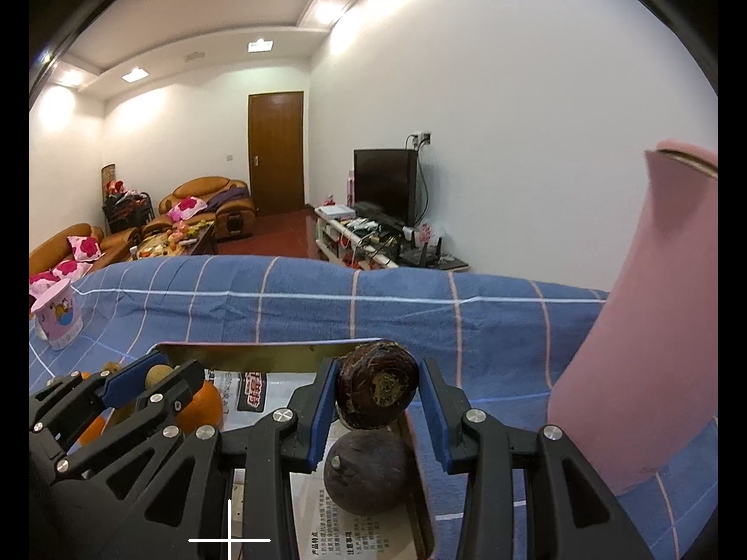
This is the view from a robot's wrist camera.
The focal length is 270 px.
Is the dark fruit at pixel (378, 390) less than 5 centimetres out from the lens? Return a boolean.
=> false
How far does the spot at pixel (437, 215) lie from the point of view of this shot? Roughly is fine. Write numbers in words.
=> one hundred forty-one centimetres
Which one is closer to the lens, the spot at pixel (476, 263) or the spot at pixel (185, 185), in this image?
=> the spot at pixel (476, 263)
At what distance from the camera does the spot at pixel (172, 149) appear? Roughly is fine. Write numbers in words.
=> two hundred sixty-two centimetres
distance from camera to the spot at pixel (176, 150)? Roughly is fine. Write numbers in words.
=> two hundred sixty-six centimetres
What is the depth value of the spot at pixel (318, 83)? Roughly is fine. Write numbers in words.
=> two hundred seventy-seven centimetres
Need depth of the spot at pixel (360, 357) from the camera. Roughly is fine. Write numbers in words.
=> eleven centimetres
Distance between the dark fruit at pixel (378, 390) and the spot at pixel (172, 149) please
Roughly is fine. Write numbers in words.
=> four hundred fifty-six centimetres
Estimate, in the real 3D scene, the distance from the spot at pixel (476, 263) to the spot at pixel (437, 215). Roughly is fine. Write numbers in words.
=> thirty-eight centimetres
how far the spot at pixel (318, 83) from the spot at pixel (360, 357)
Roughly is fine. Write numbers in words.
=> four hundred twelve centimetres
